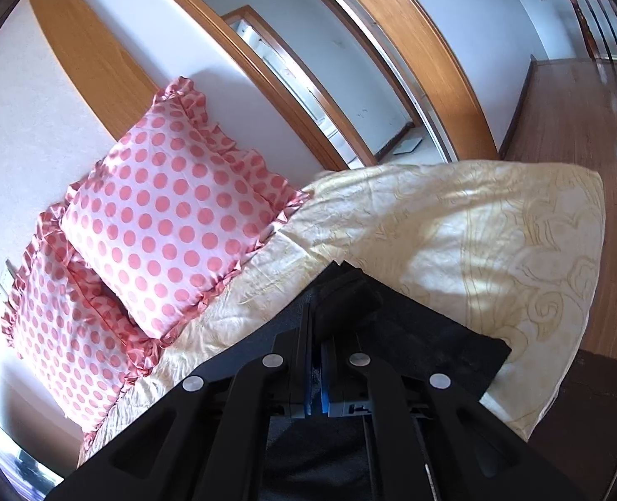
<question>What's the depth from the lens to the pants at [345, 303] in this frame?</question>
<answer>About 4.2 in.</answer>
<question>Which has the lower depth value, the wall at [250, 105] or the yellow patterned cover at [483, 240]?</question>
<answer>The yellow patterned cover.</answer>
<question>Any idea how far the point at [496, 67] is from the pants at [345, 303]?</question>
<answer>About 82.8 in.</answer>
